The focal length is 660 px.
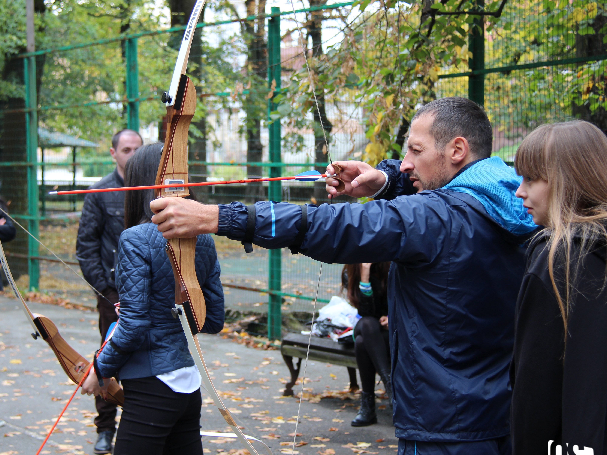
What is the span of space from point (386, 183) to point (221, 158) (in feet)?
15.2

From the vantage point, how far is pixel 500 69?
4.77 meters

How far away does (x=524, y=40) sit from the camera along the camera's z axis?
4.73 metres

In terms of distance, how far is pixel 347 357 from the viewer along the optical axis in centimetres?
499

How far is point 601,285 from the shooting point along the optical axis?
1.51m

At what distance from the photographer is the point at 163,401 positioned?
8.30 feet

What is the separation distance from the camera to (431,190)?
6.37 feet

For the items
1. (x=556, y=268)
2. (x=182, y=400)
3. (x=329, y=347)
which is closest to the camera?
(x=556, y=268)

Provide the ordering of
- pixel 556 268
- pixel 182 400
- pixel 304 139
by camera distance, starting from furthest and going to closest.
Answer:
pixel 304 139 → pixel 182 400 → pixel 556 268

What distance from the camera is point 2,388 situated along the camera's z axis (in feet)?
18.4

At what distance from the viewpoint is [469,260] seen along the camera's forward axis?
1.84m

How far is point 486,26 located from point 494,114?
636 mm

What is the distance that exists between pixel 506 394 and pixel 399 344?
32cm

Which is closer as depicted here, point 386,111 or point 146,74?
point 386,111

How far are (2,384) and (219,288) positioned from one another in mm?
3806

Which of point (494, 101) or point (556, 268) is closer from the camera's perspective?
point (556, 268)

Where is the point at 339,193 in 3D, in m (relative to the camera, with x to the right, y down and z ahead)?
(0.12, -0.12, 2.26)

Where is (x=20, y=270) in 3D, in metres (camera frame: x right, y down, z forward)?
(-4.17, 0.63, 9.58)

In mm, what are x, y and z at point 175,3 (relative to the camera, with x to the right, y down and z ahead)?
(-2223, -3895, 11451)

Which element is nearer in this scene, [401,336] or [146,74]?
[401,336]

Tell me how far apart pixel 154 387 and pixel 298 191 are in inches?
161

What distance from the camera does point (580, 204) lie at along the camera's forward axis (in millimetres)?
1619

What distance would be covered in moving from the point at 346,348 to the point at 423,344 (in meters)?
3.22
